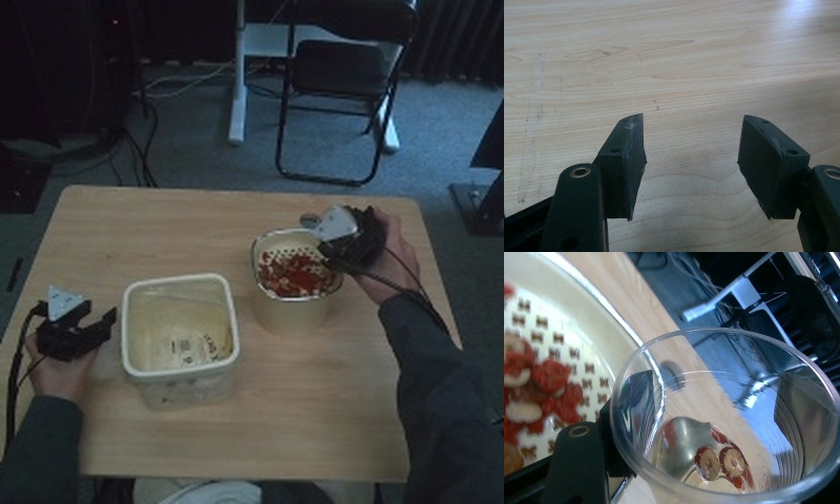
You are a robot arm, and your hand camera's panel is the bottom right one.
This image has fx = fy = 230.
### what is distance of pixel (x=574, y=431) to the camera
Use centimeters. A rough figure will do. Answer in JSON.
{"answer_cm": 7}

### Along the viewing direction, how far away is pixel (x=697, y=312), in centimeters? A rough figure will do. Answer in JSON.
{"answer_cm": 164}

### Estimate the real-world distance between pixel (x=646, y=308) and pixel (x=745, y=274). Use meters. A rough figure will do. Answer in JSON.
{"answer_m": 1.38}

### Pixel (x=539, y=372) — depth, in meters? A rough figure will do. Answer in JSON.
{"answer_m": 0.12}

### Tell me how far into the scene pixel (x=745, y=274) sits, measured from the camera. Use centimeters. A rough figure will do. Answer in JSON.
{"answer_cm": 149}

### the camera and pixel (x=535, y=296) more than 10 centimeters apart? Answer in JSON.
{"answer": true}

